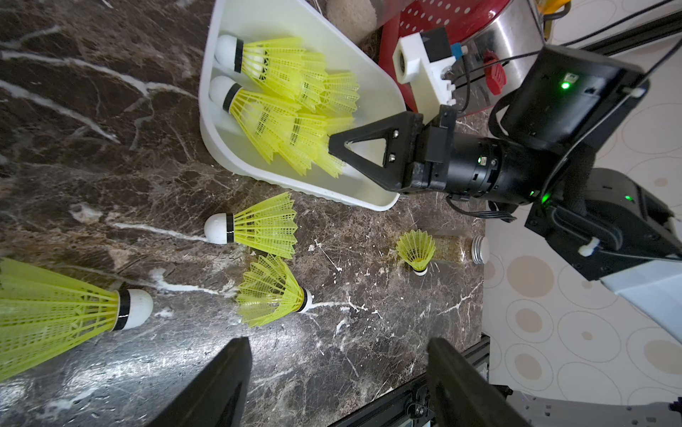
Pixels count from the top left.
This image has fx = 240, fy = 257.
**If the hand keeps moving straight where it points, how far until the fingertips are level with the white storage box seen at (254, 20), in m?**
0.220 m

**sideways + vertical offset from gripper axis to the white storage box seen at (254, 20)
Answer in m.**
left by 0.079 m, then up by 0.139 m

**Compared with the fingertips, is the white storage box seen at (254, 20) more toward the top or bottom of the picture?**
top

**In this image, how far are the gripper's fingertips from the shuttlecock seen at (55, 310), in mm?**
166 mm

